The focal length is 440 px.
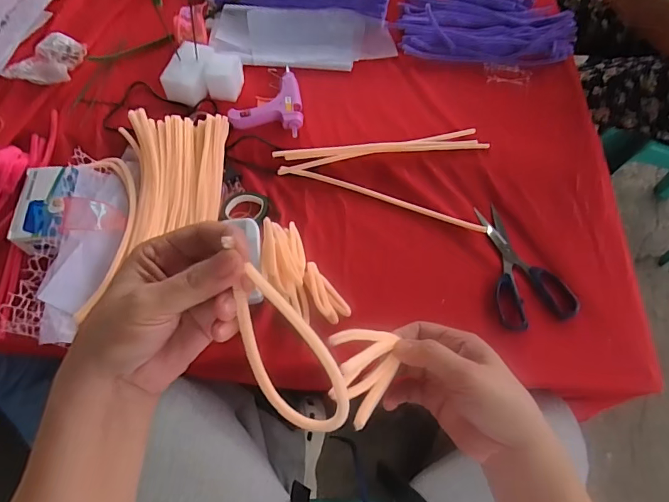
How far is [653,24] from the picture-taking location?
2.713ft

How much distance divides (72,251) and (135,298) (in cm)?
36.0

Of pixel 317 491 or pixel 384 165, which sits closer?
pixel 384 165

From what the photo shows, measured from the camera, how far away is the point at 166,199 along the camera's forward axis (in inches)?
22.16

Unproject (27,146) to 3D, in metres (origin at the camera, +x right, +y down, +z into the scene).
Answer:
(-0.444, -0.151, 0.632)

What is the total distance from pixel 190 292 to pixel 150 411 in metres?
0.099

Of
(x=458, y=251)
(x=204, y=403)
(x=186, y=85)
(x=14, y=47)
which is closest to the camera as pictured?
(x=204, y=403)

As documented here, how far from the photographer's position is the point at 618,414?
3.245 ft

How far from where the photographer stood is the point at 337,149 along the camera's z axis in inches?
25.20

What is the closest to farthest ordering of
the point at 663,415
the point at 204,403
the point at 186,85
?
1. the point at 204,403
2. the point at 186,85
3. the point at 663,415

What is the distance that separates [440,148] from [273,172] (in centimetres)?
24.8

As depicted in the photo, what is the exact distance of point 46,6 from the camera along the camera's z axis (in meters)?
0.754

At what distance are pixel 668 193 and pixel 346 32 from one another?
3.668 ft

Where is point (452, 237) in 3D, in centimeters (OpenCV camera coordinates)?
(15.9, -1.8, 58.8)

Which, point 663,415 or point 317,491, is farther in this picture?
point 663,415

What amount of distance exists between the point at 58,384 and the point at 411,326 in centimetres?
25.0

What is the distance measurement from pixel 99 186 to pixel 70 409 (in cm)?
40.5

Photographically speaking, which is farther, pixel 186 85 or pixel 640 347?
pixel 186 85

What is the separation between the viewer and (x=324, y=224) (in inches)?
23.60

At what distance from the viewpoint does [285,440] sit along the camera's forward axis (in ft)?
2.656

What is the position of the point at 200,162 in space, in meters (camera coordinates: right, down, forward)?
(-0.184, -0.121, 0.599)

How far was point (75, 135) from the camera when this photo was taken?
2.090ft

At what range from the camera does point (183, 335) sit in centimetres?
27.9
